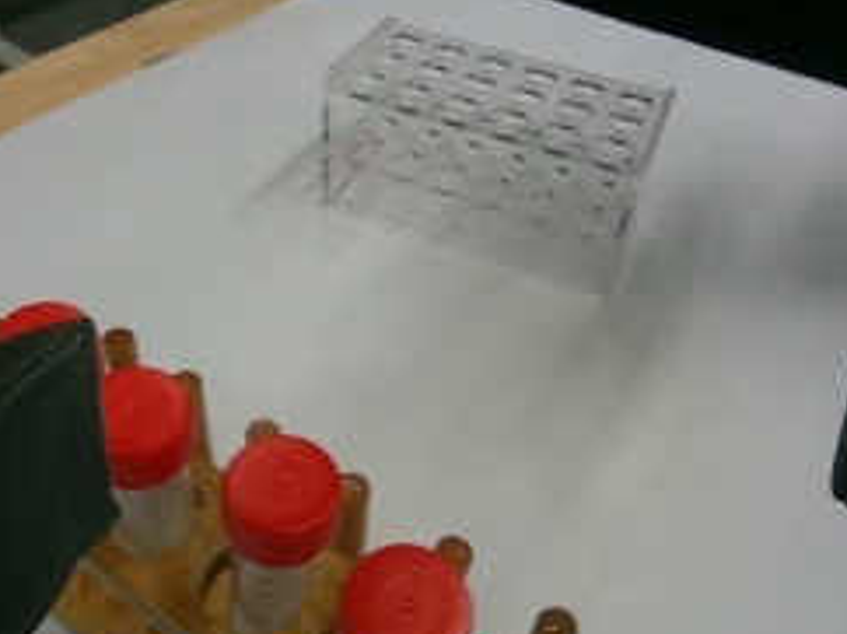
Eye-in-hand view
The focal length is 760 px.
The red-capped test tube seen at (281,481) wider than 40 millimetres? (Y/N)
N.
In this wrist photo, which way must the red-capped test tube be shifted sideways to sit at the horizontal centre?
Right.
